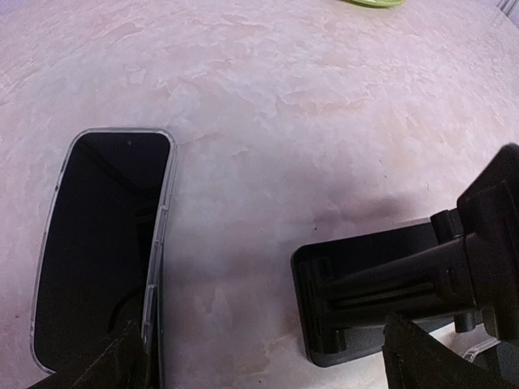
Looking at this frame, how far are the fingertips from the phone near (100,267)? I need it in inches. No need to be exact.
About 4 in.
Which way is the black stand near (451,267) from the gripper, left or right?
Should be right.
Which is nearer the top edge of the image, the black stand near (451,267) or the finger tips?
The black stand near (451,267) is closer to the top edge than the finger tips.
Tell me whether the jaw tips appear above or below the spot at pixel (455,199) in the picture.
In the picture, the jaw tips are below the spot at pixel (455,199).
